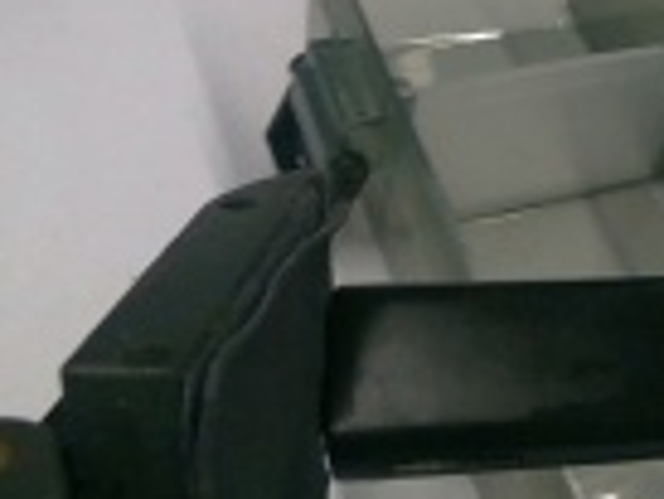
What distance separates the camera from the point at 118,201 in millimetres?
205

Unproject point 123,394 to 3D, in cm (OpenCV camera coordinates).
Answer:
(-1.1, 0.8, 6.6)

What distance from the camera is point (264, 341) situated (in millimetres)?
73

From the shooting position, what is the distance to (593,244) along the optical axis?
0.205m

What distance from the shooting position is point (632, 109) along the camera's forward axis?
191mm

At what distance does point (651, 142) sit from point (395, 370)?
0.133 m

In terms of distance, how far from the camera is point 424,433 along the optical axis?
84 millimetres

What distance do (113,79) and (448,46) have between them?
69 mm

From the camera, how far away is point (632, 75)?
182 mm

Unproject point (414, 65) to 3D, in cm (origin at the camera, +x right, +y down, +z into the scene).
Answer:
(1.8, -4.0, 22.6)

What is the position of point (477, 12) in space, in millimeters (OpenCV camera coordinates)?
(32, -52, 226)

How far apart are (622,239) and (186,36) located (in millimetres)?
100

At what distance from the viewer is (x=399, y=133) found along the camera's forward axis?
166mm

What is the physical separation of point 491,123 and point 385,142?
0.023 metres

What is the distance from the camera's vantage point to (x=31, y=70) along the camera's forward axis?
8.68 inches

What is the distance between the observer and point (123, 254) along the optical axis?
198mm

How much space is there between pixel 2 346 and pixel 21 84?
0.188ft
